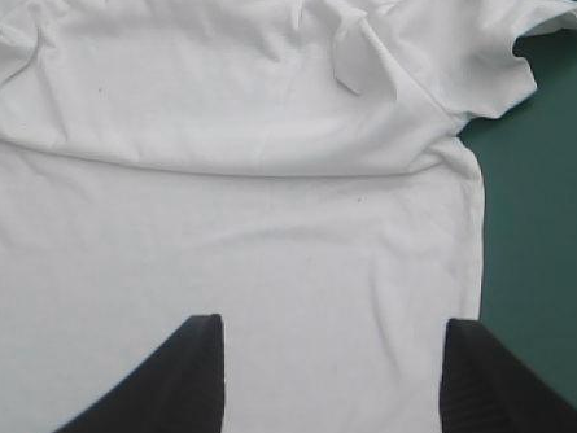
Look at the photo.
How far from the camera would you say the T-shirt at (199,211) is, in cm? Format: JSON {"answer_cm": 49.6}
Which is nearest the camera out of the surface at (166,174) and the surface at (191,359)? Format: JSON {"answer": "surface at (191,359)"}
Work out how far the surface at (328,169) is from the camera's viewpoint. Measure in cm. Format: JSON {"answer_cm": 47.3}
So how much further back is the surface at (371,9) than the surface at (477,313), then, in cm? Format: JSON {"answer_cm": 7.8}
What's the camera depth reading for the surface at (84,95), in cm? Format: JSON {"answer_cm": 56.1}
